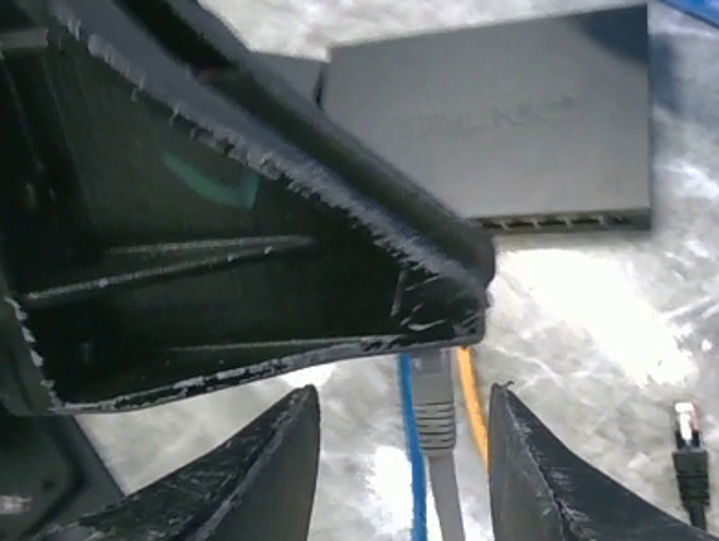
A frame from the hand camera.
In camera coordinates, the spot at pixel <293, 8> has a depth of 43 cm.
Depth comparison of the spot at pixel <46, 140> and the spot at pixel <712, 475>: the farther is the spot at pixel <712, 475>.
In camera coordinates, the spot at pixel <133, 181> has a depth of 12 cm.
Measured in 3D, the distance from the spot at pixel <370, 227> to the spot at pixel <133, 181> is 4 cm.
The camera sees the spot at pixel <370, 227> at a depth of 13 cm.
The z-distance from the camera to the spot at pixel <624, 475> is 29 cm.
